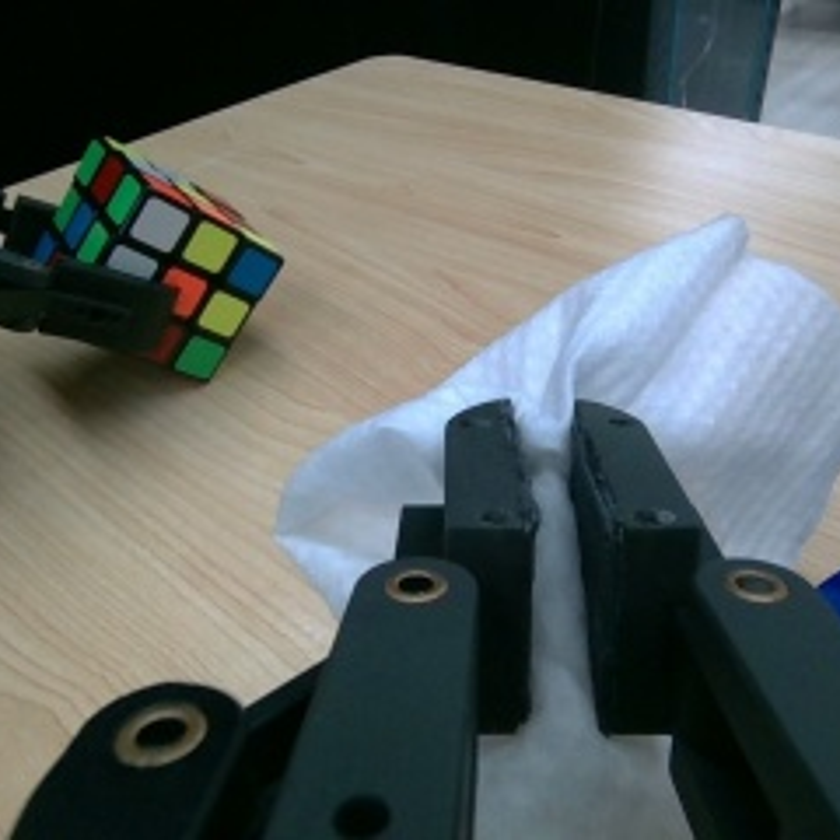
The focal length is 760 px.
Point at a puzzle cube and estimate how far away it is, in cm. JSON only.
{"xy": [141, 222], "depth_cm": 24.3}
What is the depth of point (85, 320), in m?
0.233
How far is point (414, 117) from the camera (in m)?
0.494
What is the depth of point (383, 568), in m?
0.073
